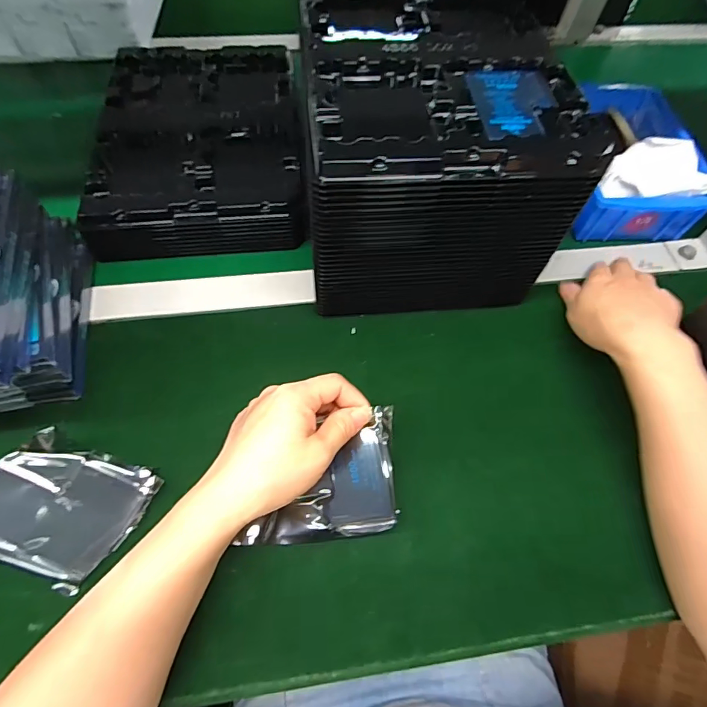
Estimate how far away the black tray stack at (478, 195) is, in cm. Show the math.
Edges: (311, 146), (622, 146)
True span ≈ 27.9 cm
Span in pixels = 622 - 311 = 311 px
Focal length ≈ 430 px
Distance = focal length · true span / span in pixels = 430 · 27.9 / 311 = 38.6 cm
